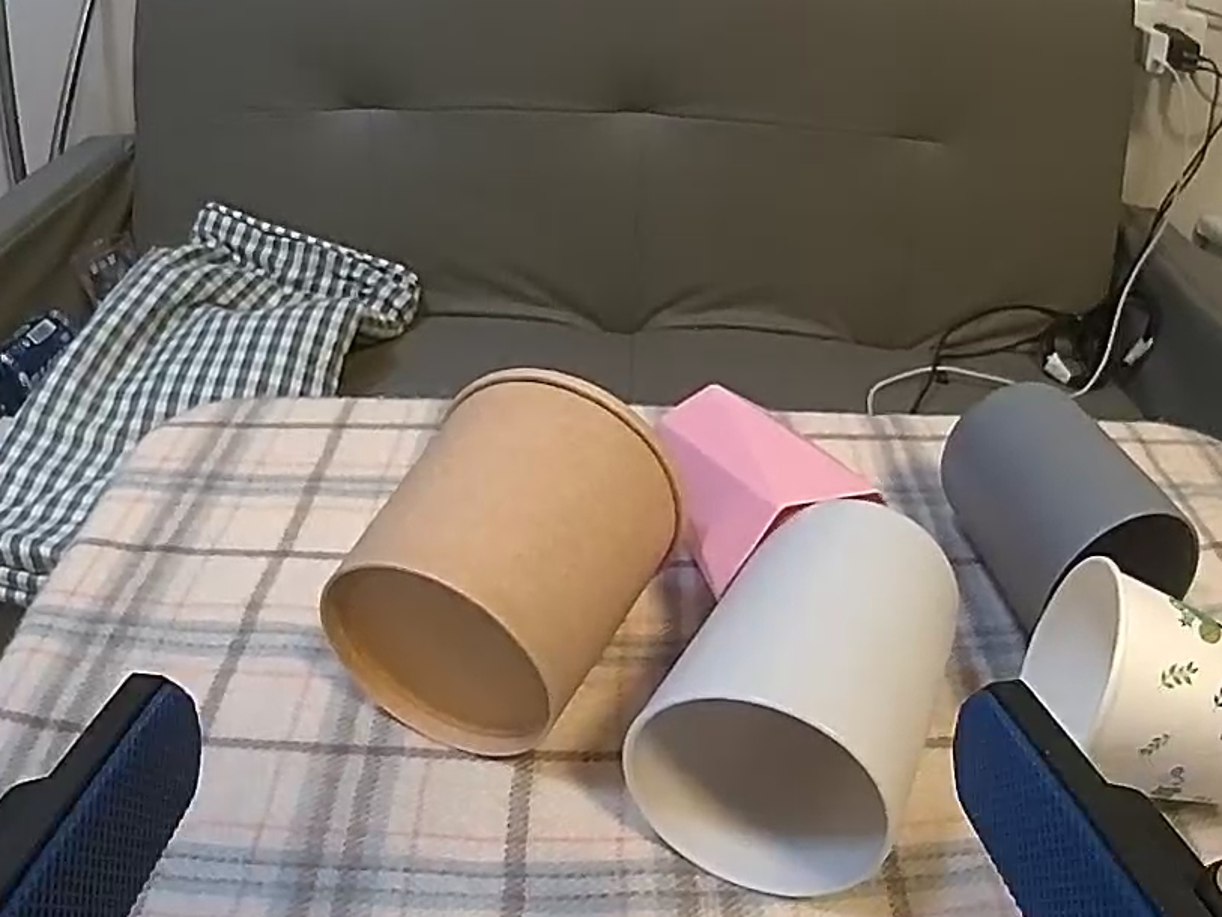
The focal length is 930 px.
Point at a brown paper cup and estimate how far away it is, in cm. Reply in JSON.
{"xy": [502, 561], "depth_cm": 23.0}
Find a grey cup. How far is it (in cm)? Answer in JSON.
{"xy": [1058, 498], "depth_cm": 28.5}
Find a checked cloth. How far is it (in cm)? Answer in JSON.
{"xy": [188, 357], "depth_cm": 76.9}
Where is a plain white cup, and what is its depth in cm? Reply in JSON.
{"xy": [795, 702], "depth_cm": 19.1}
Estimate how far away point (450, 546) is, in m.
0.230
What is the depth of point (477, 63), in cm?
91.2
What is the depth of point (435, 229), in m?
0.972
